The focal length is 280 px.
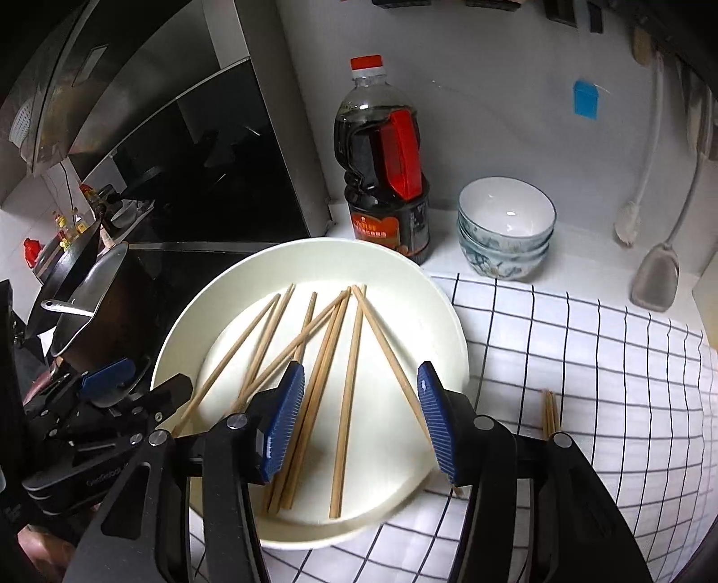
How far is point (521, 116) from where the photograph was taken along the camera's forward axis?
228 mm

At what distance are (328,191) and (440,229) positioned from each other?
18.9 cm

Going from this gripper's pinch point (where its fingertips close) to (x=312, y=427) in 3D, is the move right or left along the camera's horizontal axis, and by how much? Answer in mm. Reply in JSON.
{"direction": "left", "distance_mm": 44}

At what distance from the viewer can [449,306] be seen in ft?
0.69

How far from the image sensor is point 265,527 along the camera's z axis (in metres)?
0.15

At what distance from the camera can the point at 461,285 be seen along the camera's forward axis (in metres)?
0.30

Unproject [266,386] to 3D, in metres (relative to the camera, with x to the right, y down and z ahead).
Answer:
(-0.093, 0.079, 0.254)

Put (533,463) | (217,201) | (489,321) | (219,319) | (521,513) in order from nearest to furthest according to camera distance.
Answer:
(533,463) → (521,513) → (489,321) → (219,319) → (217,201)

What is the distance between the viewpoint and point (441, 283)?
315mm

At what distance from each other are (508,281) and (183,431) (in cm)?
39.4

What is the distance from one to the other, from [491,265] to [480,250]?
21 millimetres

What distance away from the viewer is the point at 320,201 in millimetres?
404

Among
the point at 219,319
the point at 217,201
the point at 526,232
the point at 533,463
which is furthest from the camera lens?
the point at 217,201

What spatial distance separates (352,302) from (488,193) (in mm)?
208

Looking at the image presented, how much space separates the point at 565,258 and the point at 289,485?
0.45 meters

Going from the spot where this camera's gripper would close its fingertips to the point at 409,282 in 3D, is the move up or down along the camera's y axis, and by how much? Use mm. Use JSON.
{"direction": "up", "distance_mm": 59}

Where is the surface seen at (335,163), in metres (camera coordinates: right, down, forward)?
(-0.038, -0.215, 0.375)

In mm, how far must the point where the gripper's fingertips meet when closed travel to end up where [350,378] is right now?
117

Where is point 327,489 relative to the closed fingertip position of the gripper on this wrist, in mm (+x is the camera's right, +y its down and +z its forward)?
(-28, 112, 57)

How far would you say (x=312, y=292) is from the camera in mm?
316

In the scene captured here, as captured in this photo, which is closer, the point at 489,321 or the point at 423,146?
the point at 489,321

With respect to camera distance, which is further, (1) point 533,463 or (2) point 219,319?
(2) point 219,319

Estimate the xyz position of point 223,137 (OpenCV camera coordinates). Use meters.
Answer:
(-0.183, -0.225, 0.285)

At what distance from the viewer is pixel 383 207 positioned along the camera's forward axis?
0.28m

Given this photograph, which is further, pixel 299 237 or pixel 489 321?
pixel 299 237

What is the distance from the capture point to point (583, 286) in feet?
0.95

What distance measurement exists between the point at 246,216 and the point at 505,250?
0.37m
